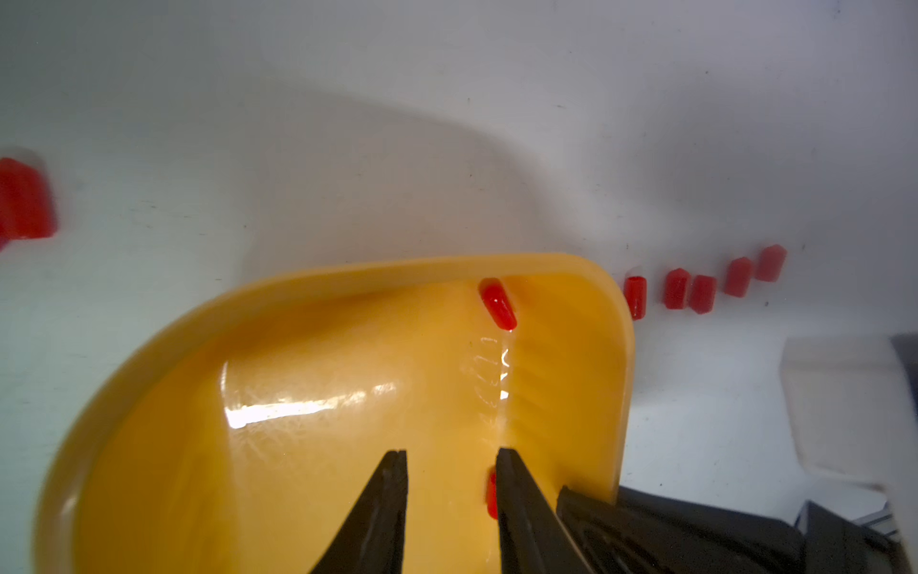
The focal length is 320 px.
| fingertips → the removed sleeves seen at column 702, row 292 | 20.0 cm |
